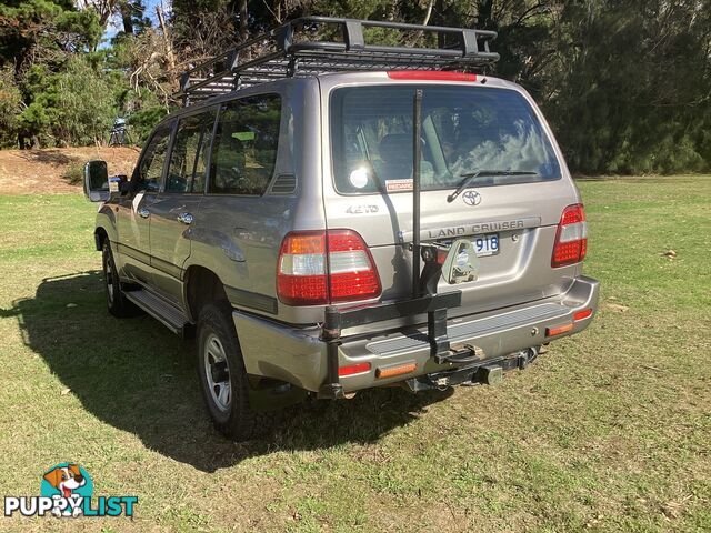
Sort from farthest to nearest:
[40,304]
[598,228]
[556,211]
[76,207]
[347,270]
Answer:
[76,207] > [598,228] > [40,304] > [556,211] > [347,270]

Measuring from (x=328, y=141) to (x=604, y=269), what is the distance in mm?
5731

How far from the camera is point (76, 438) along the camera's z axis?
12.2ft

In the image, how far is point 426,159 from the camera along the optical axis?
3.27 metres

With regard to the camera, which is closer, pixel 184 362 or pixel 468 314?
pixel 468 314

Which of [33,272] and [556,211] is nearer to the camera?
[556,211]

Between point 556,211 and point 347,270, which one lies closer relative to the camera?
point 347,270

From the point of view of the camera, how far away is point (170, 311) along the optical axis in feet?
15.0

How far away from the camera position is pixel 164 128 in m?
4.88

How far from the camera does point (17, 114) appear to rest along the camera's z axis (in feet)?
73.9

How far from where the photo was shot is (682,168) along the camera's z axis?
26.6m

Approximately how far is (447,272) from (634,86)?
2723cm

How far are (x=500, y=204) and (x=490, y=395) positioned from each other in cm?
150

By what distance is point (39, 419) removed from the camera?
13.1ft

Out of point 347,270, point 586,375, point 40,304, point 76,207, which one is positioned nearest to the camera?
point 347,270

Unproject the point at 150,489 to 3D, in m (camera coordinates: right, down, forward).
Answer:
(-1.07, 1.16, 3.20)

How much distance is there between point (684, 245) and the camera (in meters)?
8.96

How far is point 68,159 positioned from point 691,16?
84.1 feet

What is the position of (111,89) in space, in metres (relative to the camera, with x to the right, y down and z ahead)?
(-8.93, -6.49, 22.47)

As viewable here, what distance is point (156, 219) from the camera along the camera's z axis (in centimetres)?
450

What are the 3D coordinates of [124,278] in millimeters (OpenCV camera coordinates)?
(-2147, 109, 5711)

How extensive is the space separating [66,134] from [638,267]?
22766 millimetres

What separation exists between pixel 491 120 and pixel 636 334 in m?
2.70
